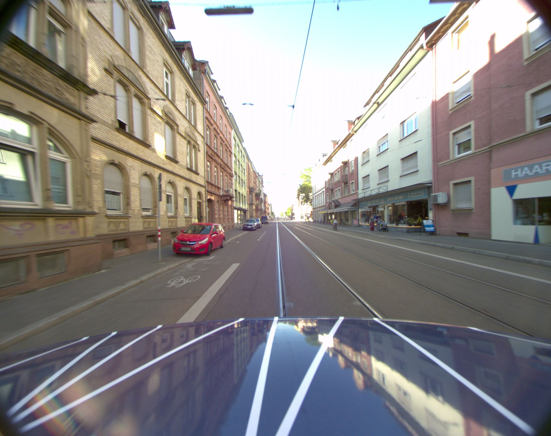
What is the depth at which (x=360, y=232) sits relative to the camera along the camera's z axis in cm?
1987

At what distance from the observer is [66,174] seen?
5.38 m

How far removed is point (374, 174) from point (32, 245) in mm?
25142

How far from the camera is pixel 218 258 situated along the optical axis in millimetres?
8706

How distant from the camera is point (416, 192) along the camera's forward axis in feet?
51.1

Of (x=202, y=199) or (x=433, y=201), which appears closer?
(x=433, y=201)

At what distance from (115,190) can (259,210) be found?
5331 centimetres

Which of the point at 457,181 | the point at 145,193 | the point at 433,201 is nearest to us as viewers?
the point at 145,193

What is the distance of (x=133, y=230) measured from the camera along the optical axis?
899cm

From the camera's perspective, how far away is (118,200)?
8567 mm

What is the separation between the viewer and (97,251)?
19.3ft

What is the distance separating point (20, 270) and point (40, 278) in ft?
1.56

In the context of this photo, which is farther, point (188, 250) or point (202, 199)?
point (202, 199)

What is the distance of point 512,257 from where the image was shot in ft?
23.6

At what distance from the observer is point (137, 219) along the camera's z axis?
365 inches

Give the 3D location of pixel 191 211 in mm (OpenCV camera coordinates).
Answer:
(-6677, -640, 15163)

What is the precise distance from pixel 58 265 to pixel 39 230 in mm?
966

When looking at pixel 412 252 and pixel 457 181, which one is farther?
pixel 457 181

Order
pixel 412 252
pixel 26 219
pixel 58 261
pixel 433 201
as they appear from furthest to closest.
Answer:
pixel 433 201
pixel 412 252
pixel 58 261
pixel 26 219

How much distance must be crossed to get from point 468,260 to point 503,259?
1010 millimetres

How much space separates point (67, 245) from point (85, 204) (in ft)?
4.19

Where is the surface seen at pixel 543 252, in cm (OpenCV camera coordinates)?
(1070, 128, 775)

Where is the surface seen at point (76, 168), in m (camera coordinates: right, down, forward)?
(-5.69, -1.46, 5.50)
